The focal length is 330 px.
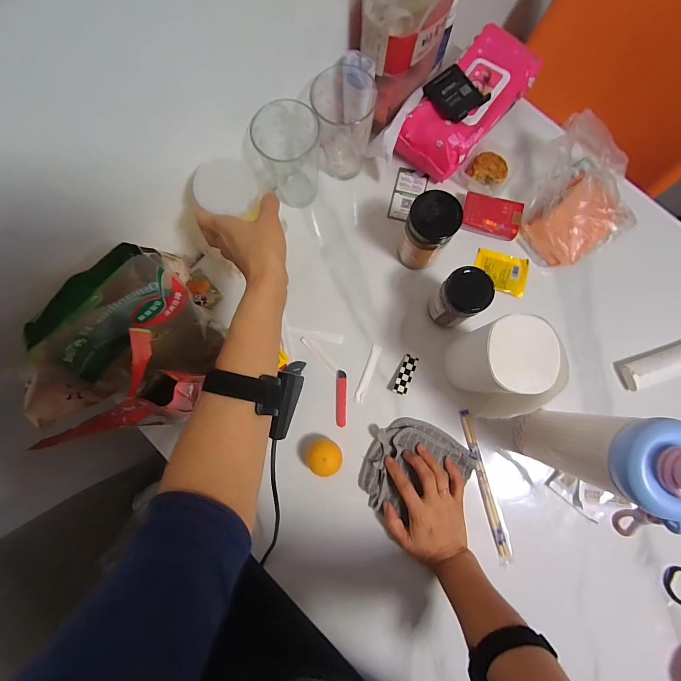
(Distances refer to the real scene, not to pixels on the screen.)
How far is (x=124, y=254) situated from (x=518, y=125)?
0.601 metres

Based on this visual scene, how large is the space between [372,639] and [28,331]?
550mm

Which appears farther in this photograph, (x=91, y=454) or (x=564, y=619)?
(x=91, y=454)

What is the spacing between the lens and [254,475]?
284mm

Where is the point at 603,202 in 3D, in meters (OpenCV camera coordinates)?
(0.379, -0.199, 0.480)

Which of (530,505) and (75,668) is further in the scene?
(530,505)

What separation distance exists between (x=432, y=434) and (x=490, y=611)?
19.8cm

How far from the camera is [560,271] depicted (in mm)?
509

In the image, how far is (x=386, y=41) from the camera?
401mm

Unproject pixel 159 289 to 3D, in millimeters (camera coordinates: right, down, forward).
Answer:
(-202, -57, 374)

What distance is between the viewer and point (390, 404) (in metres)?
0.485

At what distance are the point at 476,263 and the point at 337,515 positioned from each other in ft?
1.395

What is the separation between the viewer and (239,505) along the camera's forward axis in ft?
0.864

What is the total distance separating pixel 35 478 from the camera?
2.301 ft

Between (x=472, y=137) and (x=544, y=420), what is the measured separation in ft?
1.301

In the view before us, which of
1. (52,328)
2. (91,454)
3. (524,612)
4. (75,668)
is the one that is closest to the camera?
(75,668)

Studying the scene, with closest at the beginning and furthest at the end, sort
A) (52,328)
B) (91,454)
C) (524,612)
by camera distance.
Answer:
(52,328) → (524,612) → (91,454)

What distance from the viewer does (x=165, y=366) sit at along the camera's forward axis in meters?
0.450

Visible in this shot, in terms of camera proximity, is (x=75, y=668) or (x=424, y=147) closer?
(x=75, y=668)

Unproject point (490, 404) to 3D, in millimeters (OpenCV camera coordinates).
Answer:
(213, 90, 473)

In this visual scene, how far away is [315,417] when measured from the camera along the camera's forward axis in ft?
1.602

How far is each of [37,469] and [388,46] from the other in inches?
38.21

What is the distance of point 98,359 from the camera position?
39.2 cm
